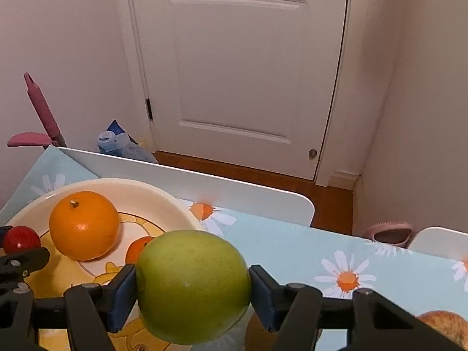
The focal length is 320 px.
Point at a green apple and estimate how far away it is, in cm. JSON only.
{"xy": [193, 287], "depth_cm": 11.3}
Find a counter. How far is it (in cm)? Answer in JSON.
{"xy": [397, 270], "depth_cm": 22.9}
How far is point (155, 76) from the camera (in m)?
1.230
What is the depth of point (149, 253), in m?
0.125
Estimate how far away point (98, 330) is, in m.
0.070
